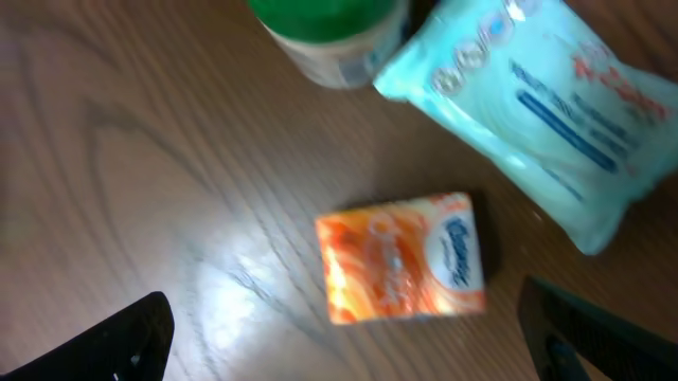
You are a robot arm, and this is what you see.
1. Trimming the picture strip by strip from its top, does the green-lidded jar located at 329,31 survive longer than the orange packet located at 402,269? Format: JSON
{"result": "no"}
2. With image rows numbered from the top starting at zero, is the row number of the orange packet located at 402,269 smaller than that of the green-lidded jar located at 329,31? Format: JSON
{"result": "no"}
